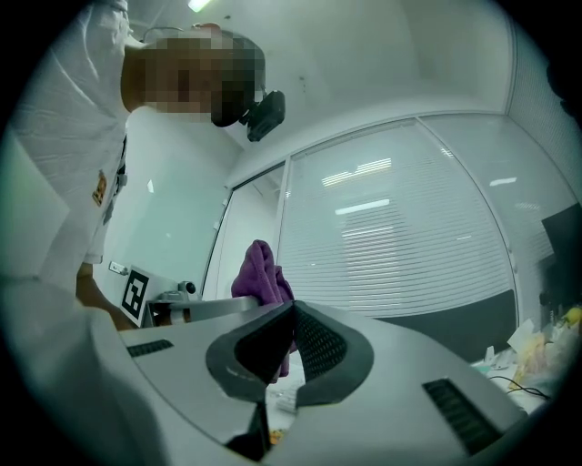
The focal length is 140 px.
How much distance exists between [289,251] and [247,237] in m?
1.120

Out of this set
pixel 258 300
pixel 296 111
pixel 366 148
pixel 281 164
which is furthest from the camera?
pixel 296 111

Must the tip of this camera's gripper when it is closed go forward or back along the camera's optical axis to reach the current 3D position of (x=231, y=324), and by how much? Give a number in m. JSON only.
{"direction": "back", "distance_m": 0.042}

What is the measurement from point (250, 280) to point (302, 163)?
50.50 inches

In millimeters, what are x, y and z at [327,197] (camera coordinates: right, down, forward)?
(226, -240, 870)

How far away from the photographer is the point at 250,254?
14.0cm

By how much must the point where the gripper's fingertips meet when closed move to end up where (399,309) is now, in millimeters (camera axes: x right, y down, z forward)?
(429, 250, 317)

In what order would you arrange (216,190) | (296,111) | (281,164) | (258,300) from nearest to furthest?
(258,300), (281,164), (216,190), (296,111)

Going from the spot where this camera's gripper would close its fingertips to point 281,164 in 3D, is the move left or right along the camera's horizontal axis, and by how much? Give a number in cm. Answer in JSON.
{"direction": "left", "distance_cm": 12.4}

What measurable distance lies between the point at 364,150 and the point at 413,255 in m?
0.846

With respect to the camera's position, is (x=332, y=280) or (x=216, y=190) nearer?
(x=332, y=280)

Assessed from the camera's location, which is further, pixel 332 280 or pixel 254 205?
pixel 254 205

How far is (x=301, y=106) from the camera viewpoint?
5.643ft

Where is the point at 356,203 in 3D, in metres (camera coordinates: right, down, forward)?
(0.363, -0.175, 0.746)

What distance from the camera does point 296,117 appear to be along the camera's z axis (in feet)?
5.981

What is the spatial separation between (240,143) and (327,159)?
75.42 inches

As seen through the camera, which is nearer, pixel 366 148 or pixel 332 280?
pixel 332 280

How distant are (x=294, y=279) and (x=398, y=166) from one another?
3.149 ft

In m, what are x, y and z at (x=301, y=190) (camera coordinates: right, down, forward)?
(0.061, -0.329, 1.023)

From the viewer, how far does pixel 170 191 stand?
1.117 metres

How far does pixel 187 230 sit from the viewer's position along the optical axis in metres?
1.211

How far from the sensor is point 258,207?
6.196 feet

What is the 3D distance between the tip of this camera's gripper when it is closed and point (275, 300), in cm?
2.9

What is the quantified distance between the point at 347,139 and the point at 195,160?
1.779 m

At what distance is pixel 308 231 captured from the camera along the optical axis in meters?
0.822

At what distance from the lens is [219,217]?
153.8 centimetres

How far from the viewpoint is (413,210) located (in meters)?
0.559
